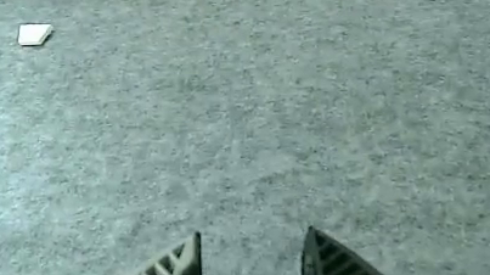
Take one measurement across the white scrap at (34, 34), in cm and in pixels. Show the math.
Actual span ≈ 2.0 cm
Edge pixels: (18, 34), (50, 34)
Span in the image = 50 - 18 = 32 px
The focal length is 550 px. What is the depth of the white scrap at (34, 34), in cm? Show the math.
Distance from the camera = focal length * actual span / span in the image = 550 * 2.0 / 32 = 34.4 cm
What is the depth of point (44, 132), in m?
0.26
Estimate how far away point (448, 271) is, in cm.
18.6
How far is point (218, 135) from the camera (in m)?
0.24
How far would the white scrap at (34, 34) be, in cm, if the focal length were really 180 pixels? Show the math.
Distance from the camera = focal length * actual span / span in the image = 180 * 2.0 / 32 = 11.2 cm
